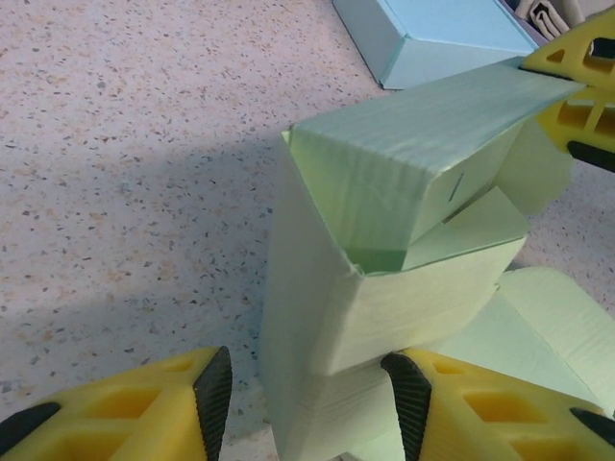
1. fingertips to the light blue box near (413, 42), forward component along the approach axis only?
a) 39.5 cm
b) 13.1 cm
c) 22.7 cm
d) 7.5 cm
c
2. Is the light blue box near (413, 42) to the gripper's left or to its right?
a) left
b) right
b
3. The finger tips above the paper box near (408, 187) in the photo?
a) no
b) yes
a
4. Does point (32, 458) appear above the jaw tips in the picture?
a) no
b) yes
a
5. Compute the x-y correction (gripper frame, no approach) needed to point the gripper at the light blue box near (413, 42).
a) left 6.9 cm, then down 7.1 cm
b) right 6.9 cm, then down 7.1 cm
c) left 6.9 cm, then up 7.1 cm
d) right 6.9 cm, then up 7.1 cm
d
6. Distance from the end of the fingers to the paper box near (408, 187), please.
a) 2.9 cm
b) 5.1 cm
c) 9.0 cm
b
